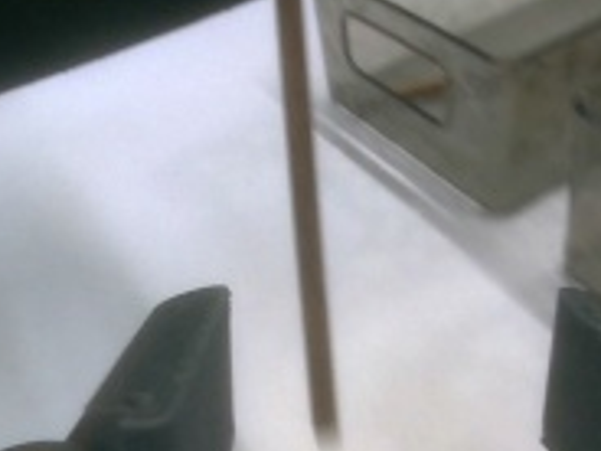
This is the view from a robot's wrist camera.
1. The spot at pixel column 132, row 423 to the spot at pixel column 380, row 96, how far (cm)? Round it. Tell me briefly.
Looks like 30 centimetres.
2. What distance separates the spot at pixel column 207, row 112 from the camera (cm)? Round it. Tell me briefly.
That's 42 centimetres.
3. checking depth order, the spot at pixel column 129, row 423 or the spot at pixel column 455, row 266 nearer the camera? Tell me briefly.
I'd say the spot at pixel column 129, row 423.
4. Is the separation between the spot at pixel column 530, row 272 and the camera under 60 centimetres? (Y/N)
Y
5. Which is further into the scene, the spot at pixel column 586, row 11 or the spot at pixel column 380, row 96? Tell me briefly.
The spot at pixel column 586, row 11 is deeper.
